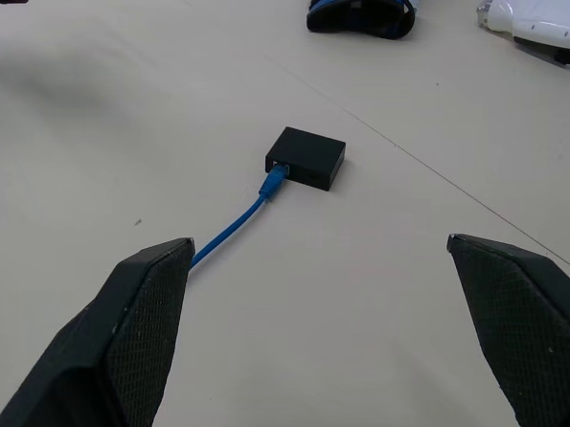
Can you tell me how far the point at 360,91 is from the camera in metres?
0.390

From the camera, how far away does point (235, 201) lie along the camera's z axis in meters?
0.276

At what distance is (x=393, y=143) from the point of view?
0.334 metres

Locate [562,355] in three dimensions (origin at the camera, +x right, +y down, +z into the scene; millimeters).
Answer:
(46, 24, 62)

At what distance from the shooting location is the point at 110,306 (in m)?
0.065

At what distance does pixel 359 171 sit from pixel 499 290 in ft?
0.757

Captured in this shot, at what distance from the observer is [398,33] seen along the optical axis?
1.522 ft

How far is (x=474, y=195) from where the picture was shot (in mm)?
294

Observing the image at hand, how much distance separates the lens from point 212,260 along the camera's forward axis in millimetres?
239

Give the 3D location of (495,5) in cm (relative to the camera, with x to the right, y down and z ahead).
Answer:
(26.0, -25.7, 46.2)

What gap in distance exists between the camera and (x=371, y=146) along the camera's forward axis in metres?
0.326

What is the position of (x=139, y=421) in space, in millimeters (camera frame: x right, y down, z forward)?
(-26, 37, 67)

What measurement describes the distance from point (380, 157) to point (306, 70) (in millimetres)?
159

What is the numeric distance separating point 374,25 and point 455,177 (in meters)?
0.263

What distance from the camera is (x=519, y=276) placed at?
0.073 metres

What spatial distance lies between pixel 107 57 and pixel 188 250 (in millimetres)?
401

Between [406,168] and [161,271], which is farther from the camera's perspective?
[406,168]

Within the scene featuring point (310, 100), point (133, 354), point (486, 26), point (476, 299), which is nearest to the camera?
point (133, 354)

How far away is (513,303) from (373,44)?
0.455 m

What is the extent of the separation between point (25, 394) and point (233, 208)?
21.9 cm

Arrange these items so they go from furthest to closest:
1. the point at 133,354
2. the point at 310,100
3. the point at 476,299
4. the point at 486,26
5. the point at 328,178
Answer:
the point at 486,26 > the point at 310,100 > the point at 328,178 > the point at 476,299 > the point at 133,354

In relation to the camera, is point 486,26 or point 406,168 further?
point 486,26

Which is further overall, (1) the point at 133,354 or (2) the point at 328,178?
(2) the point at 328,178
